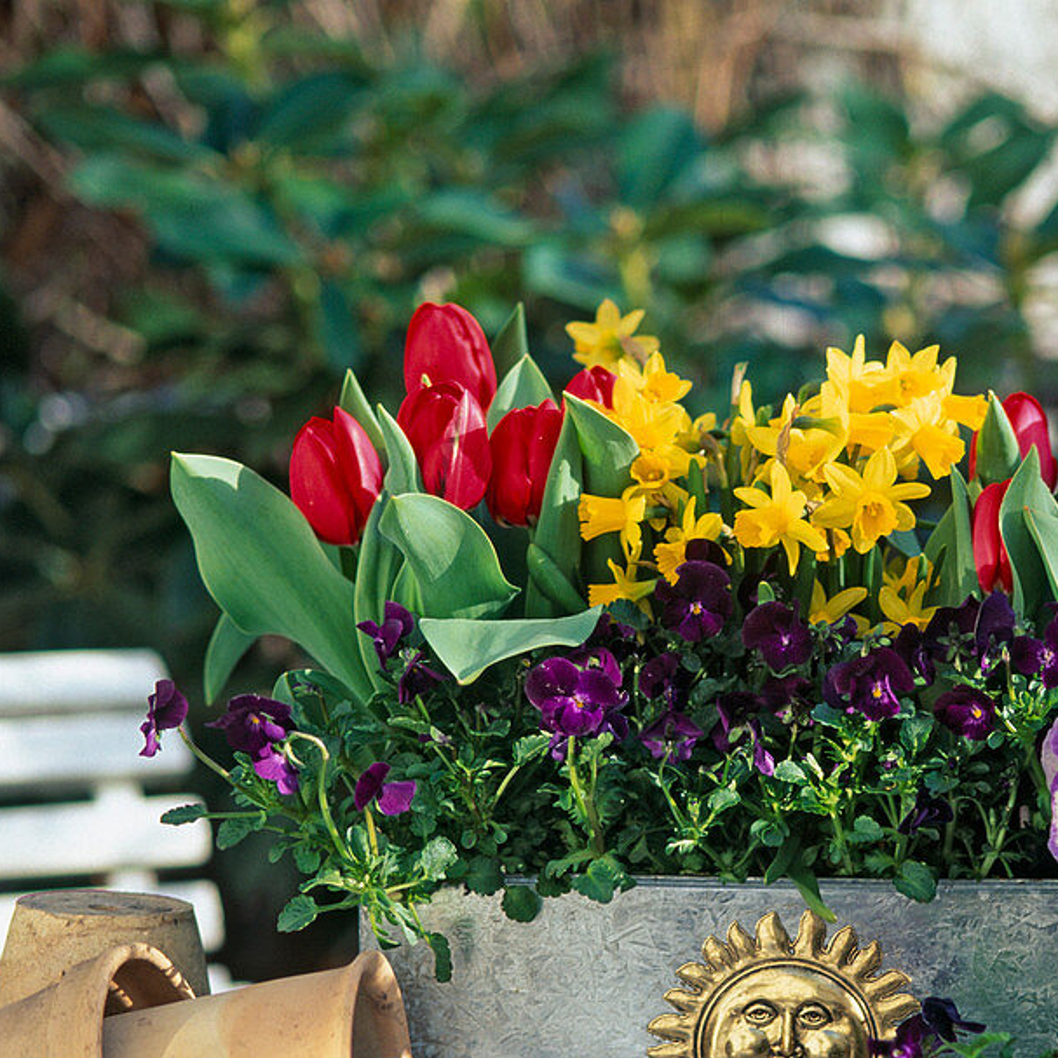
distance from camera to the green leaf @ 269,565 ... 4 ft
